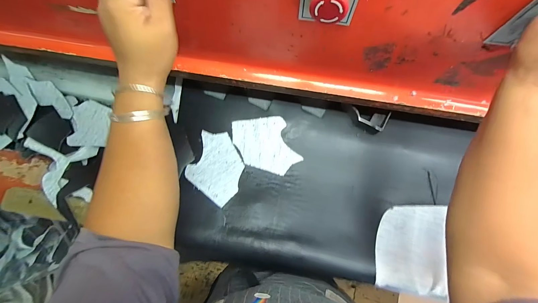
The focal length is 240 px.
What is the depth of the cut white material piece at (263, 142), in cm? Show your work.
Opposite edges: (232, 122), (303, 160)
True size ≈ 15.2 cm
Size in pixels = sqrt((303 - 232)^2 + (160 - 122)^2) = 81 px
Distance from the camera = focal length * true size / size in pixels = 240 * 15.2 / 81 = 45.0 cm
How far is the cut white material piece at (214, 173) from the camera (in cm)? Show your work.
Opposite edges: (228, 133), (202, 192)
True size ≈ 11.9 cm
Size in pixels = sqrt((228 - 202)^2 + (192 - 133)^2) = 64 px
Distance from the camera = focal length * true size / size in pixels = 240 * 11.9 / 64 = 44.6 cm
